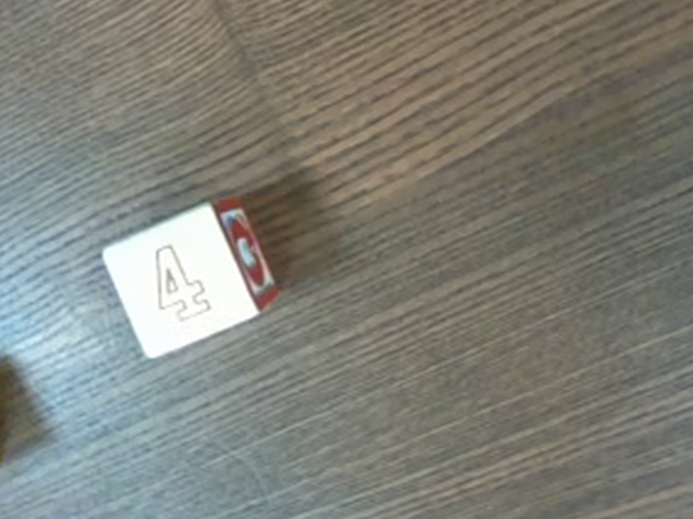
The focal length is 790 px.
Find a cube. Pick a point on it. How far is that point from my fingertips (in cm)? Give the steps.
Where the fingertips would meet: at (315, 492), depth ≈ 9.5 cm
Cube: at (191, 276), depth ≈ 18.8 cm
Forward = object depth − fingertip depth = 18.8 − 9.5 = 9.3 cm
Right of the fingertips ≈ -3.0 cm
Down from the fingertips ≈ -1.7 cm
Straight-line distance = √(forward² + right² + down²) = √(9.3² + (-3.0)² + (-1.7)²) = 9.9 cm
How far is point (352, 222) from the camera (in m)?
0.212
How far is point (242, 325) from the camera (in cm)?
21.8
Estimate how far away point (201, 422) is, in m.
0.222
